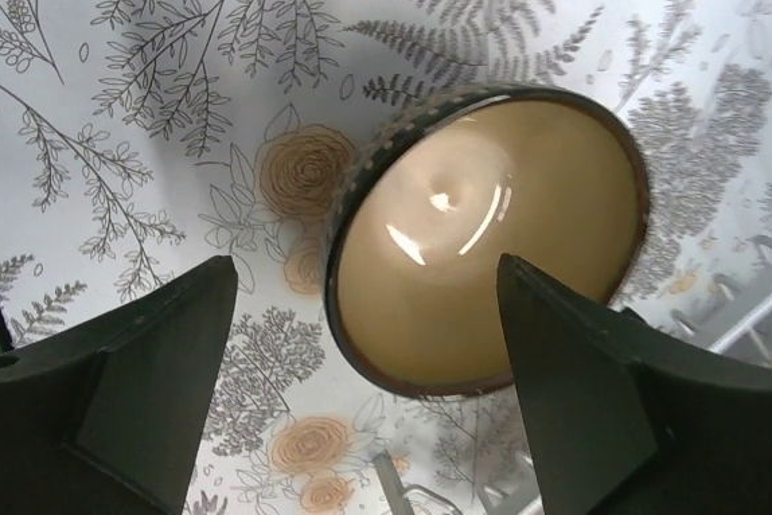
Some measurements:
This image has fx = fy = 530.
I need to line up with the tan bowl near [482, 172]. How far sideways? 45 mm right
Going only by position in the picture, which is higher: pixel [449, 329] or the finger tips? the finger tips
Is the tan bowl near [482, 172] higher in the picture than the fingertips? yes
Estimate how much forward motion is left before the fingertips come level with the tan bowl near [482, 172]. approximately 59 mm
